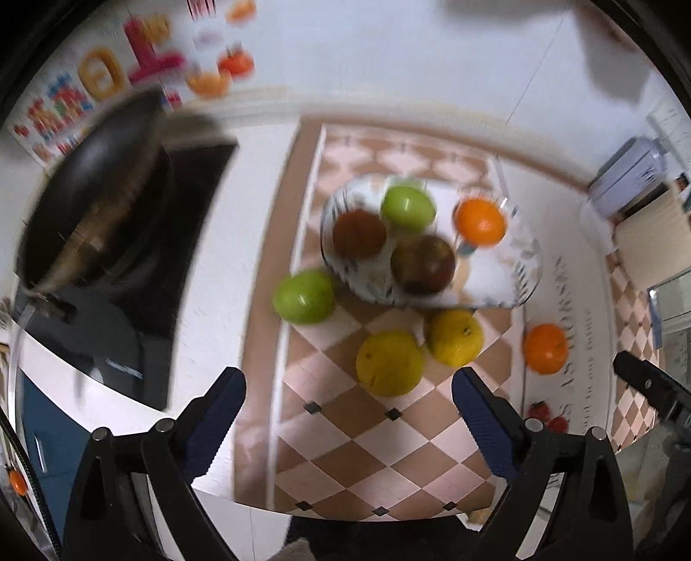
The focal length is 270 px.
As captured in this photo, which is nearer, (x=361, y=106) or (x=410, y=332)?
(x=410, y=332)

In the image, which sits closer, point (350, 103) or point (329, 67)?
point (329, 67)

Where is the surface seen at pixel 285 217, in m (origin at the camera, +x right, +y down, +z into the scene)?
(-0.073, -0.091, 0.306)

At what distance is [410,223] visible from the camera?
0.862 ft

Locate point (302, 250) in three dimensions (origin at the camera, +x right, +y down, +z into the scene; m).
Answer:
(-0.049, -0.047, 0.294)

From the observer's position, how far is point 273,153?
1.106 feet

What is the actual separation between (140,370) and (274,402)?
18.3 cm

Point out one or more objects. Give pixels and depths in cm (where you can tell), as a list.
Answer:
- green apple (407, 206): 25.4 cm
- oval patterned plate (514, 276): 28.1 cm
- black pan (95, 199)

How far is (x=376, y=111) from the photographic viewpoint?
34.6 centimetres

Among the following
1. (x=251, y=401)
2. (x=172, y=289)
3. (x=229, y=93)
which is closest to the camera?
(x=251, y=401)

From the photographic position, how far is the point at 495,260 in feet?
0.949

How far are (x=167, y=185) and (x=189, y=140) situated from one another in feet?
0.579

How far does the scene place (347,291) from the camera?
282 millimetres

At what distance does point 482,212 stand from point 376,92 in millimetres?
251

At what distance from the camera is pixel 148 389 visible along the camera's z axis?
0.238 meters

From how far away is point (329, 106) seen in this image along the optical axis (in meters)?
0.342

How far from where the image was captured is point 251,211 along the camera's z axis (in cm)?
30.9

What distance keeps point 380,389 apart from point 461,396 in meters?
0.121
